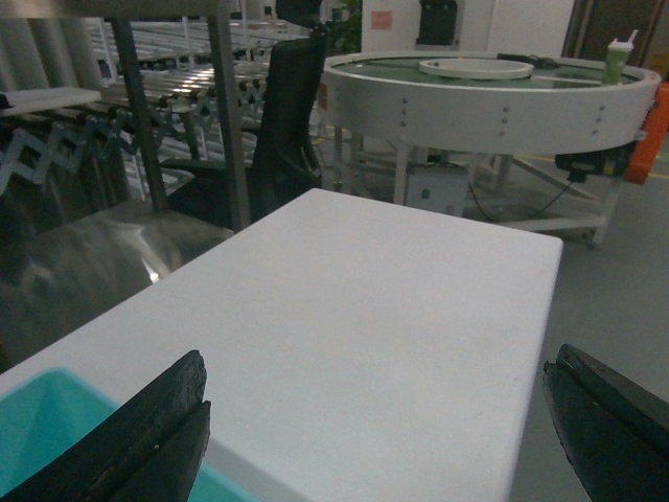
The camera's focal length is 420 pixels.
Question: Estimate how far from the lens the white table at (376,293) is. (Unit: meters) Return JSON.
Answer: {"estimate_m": 0.575}

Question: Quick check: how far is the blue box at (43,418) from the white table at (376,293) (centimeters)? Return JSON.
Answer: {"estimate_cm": 38.3}

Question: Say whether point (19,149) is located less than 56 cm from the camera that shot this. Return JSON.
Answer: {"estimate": false}

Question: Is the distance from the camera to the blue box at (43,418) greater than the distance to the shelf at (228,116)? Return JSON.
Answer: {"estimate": false}

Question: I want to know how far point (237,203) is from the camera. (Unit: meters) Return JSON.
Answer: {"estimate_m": 1.184}

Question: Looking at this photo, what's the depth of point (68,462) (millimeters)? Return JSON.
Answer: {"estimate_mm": 66}

